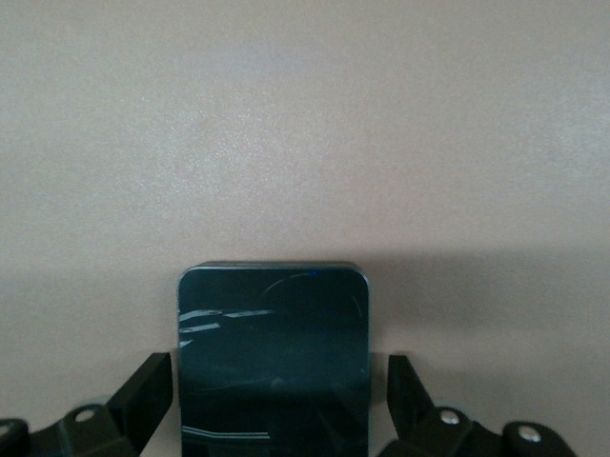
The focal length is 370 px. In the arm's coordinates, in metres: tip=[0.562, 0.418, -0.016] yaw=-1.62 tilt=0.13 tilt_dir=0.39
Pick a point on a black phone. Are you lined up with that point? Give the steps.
Black phone: pixel (273, 352)
Going straight down, the gripper lands at: (283, 364)
Error right in the image ≈ -0.001 m
Error up in the image ≈ 0.013 m
Image right, in the arm's axes = (cos(yaw), sin(yaw)) = (cos(-1.62), sin(-1.62)) = (-0.049, -0.999)
Image up, in the arm's axes = (-sin(yaw), cos(yaw)) = (0.999, -0.049)
Move = error right × image right + error up × image up = -0.001 × (-0.049, -0.999) + 0.013 × (0.999, -0.049) = (0.013, 0.000) m
Target = tip + move = (0.562, 0.418) + (0.013, 0.000) = (0.575, 0.418) m
Distance to move = √(0.013² + 0.000²) = 0.013 m
Lined up (within 0.02 m)? 0.013 < 0.02, so yes
